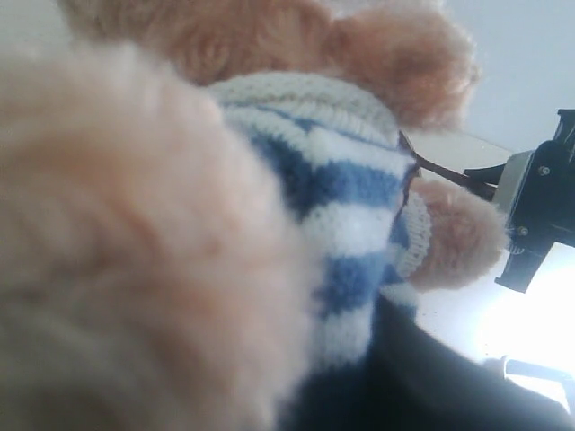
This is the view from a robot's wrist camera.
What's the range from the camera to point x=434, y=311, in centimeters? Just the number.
48.5
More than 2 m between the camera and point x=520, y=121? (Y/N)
N
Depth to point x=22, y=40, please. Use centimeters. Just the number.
33.2
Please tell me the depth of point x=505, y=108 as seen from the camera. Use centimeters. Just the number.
72.1
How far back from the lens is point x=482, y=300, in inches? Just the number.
21.8
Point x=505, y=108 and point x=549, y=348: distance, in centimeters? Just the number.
36.8
